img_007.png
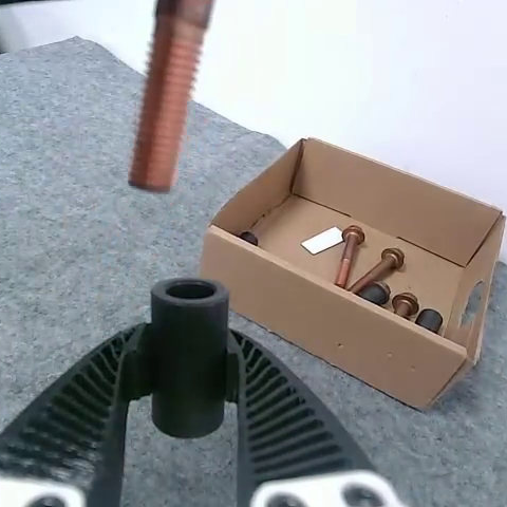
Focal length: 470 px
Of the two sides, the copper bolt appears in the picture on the right.
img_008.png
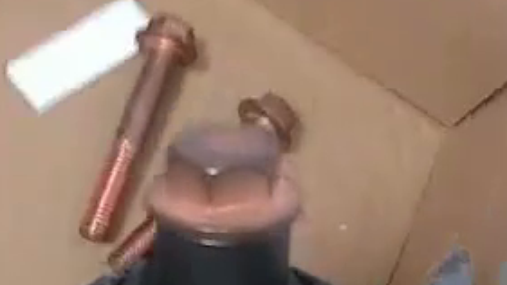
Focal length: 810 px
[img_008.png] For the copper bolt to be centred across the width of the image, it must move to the right.
